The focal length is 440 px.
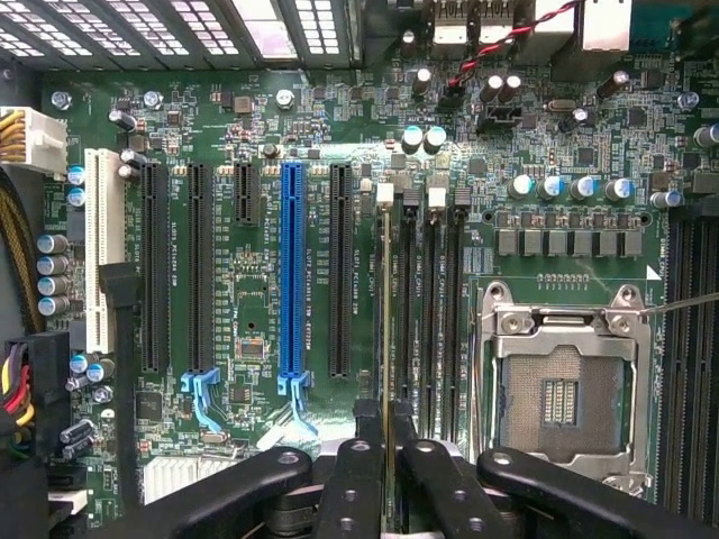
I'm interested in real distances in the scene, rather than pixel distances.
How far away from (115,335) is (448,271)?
0.143 m

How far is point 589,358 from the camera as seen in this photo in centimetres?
18.9

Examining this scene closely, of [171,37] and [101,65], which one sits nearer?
[171,37]

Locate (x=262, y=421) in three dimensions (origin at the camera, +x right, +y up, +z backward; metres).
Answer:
(-0.043, -0.066, -0.198)

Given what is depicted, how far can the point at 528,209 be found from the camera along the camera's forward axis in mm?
190

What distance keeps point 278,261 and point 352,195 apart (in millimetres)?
43

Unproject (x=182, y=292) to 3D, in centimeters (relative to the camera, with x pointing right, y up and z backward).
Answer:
(-7.9, -0.8, -19.8)

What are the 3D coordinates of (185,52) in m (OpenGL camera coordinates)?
(-0.070, 0.090, -0.177)

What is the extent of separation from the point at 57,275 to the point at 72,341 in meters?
0.031

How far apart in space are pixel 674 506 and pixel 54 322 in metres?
0.287

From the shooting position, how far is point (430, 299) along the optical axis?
0.628ft

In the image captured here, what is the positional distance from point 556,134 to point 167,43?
163mm

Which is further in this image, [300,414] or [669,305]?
[300,414]

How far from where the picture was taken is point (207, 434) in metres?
0.198

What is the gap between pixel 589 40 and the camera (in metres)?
0.158

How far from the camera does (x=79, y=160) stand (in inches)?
7.77

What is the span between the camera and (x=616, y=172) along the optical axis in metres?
0.188

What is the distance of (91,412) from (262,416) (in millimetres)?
80

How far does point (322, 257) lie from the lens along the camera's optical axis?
0.195 metres

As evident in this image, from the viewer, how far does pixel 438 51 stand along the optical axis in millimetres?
179

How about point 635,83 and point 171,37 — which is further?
point 635,83
